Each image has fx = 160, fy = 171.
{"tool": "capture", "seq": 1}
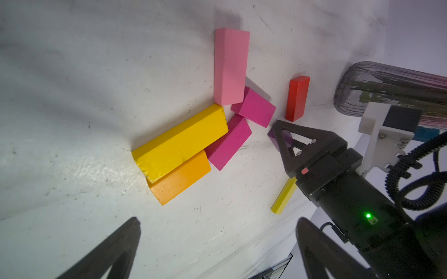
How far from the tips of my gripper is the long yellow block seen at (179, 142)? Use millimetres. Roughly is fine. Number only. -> 73
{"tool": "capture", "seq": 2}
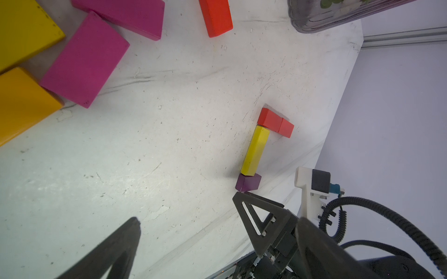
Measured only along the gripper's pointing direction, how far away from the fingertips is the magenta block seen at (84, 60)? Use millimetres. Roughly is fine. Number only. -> 63
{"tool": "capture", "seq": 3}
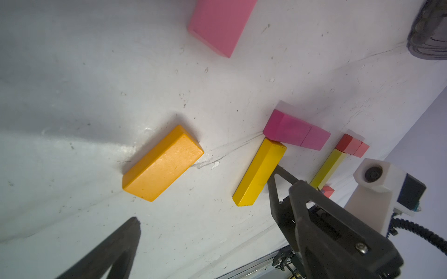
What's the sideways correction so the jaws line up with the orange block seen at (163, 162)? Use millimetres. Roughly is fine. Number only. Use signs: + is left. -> 44
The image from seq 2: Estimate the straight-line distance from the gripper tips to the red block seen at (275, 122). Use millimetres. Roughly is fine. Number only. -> 244
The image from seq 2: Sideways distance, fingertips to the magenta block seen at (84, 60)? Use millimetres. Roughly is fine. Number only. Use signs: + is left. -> 98
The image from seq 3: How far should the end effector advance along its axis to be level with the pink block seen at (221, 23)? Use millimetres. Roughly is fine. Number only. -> 49
